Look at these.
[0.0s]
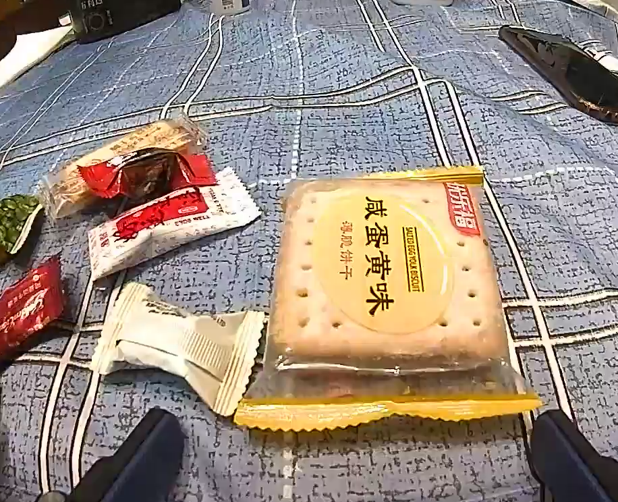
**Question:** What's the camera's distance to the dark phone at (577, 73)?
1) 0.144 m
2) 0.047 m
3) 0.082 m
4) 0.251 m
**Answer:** 4)

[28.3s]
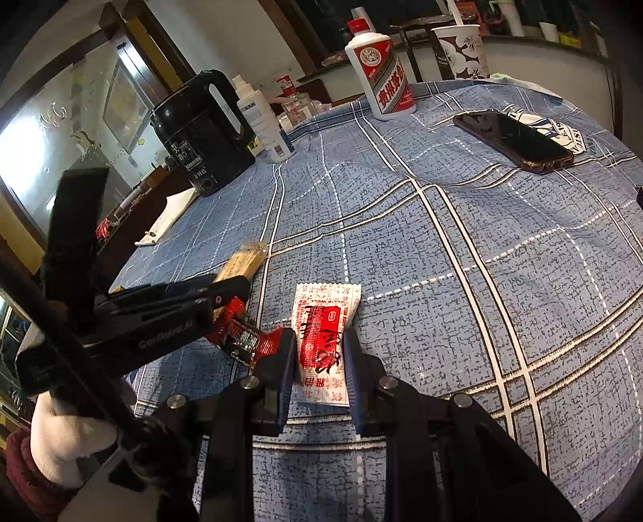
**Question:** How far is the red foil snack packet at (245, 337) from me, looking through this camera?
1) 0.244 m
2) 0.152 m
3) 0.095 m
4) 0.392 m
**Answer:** 2)

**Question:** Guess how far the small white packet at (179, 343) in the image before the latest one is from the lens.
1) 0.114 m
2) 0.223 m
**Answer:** 1)

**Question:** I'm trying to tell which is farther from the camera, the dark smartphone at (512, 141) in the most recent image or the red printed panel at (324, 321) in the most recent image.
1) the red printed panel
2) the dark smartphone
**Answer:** 2)

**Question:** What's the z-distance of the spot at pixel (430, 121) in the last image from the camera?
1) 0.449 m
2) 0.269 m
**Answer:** 2)

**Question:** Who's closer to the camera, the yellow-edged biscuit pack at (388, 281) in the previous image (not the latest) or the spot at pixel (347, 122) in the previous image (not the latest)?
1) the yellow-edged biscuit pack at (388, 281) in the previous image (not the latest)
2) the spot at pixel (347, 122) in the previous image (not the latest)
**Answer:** 1)

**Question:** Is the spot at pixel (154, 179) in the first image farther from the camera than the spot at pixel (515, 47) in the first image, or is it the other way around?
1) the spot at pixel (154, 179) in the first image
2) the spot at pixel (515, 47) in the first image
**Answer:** 2)

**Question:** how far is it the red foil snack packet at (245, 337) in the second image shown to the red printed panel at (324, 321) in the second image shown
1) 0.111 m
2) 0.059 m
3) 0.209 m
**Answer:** 2)

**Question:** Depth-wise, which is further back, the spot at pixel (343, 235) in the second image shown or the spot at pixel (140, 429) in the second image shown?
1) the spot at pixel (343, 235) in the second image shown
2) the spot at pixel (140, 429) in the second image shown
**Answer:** 1)

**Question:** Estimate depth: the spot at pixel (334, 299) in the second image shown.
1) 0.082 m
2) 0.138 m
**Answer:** 2)

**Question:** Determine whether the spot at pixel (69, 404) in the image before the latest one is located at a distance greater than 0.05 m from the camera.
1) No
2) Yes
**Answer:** 2)

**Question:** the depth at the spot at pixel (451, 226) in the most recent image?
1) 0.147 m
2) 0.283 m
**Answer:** 1)

